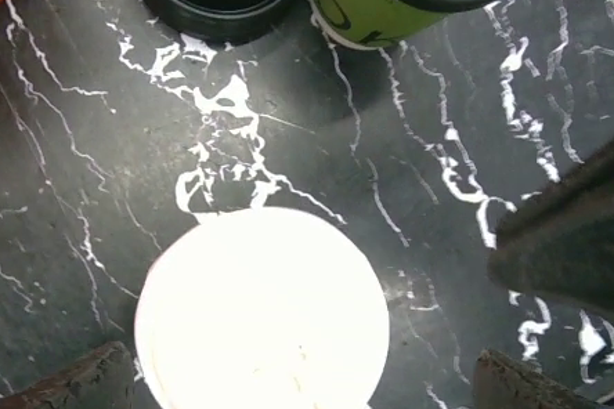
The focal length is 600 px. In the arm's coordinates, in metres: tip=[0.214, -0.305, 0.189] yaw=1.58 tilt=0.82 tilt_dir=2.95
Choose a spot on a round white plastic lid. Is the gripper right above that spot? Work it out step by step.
Round white plastic lid: pixel (262, 324)
Where the gripper would land: (269, 329)
Gap right in the image ≈ -0.002 m
Gap up in the image ≈ 0.002 m
Image right, in the arm's axes = (cos(yaw), sin(yaw)) = (cos(1.58), sin(1.58)) = (-0.009, 1.000)
Image up, in the arm's axes = (-sin(yaw), cos(yaw)) = (-1.000, -0.009)
Move = gap right × image right + gap up × image up = -0.002 × (-0.009, 1.000) + 0.002 × (-1.000, -0.009) = (-0.002, -0.002) m
New position = tip + move = (0.214, -0.305) + (-0.002, -0.002) = (0.212, -0.307) m
Length of the move = √((-0.002)² + (-0.002)²) = 0.003 m
Lined up (within 0.02 m)? 0.003 < 0.02, so yes
